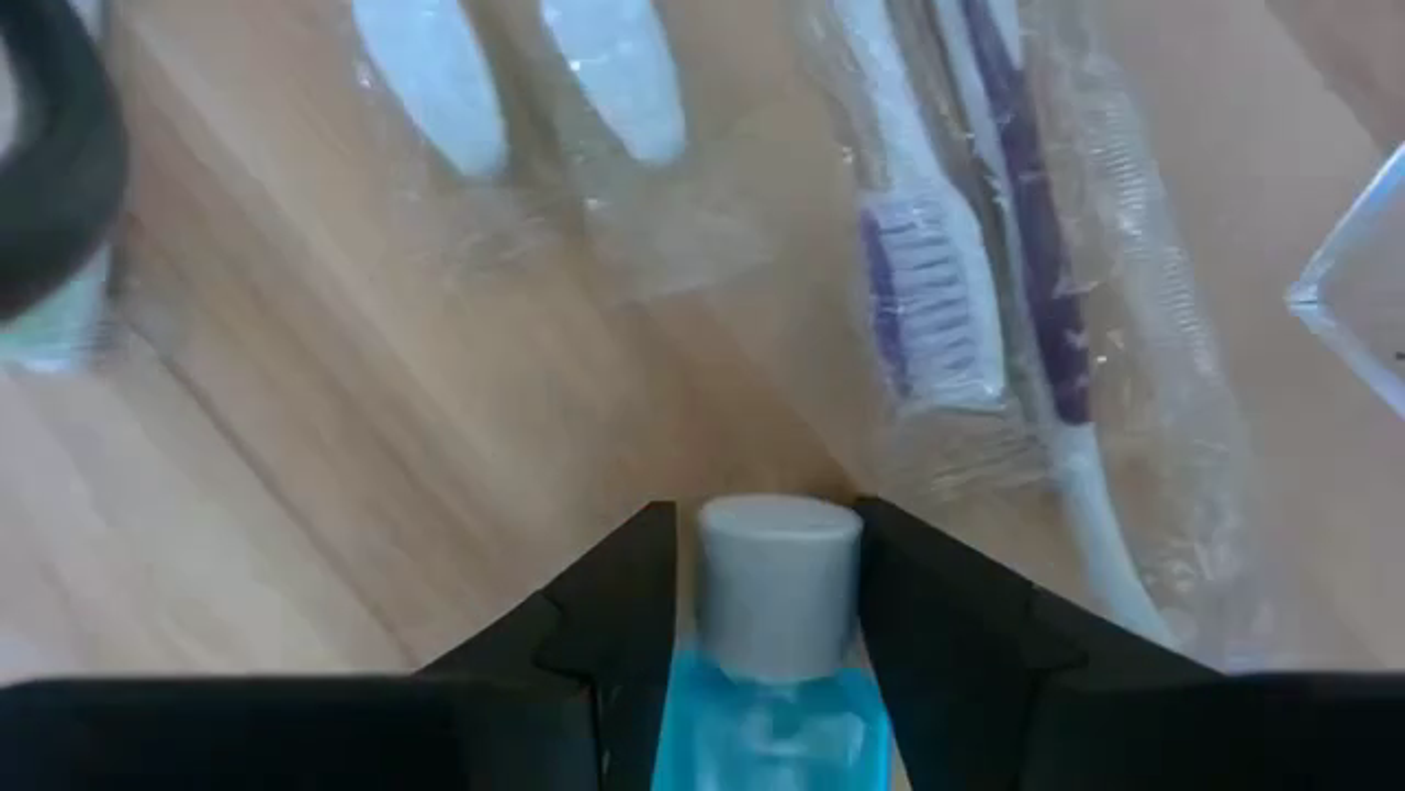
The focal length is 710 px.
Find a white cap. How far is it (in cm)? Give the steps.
Pixel: (778, 539)
Opposite edges: (780, 497), (780, 682)
Apparent size = 682 - 497 = 185 px
Real size ~ 2.4 cm
Distance = focal length * real size / apparent size = 710 * 2.4 / 185 = 9.2 cm
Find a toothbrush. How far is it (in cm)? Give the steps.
Pixel: (418, 31)
Opposite edges: (399, 100), (488, 62)
Apparent size = sqrt((488 - 399)**2 + (100 - 62)**2) = 97 px
Real size ~ 1.4 cm
Distance = focal length * real size / apparent size = 710 * 1.4 / 97 = 10.2 cm
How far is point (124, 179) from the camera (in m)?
0.115
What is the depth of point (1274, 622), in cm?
10.8
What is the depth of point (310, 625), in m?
0.121
